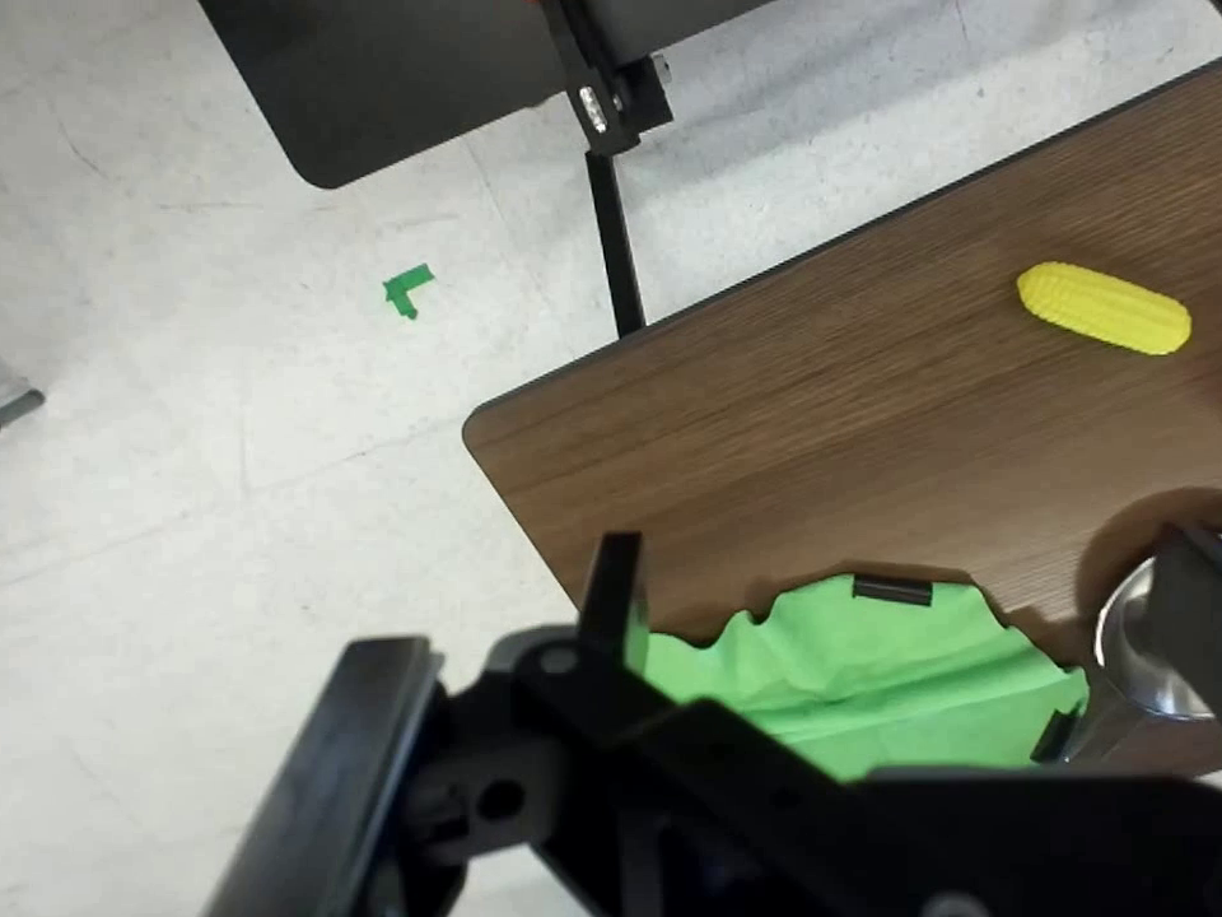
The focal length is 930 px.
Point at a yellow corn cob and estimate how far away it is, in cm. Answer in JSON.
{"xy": [1076, 297], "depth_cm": 46.4}
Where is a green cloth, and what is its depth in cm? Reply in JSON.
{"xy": [882, 683], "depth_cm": 62.0}
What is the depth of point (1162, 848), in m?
0.09
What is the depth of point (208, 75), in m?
1.15
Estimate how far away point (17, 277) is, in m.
1.30
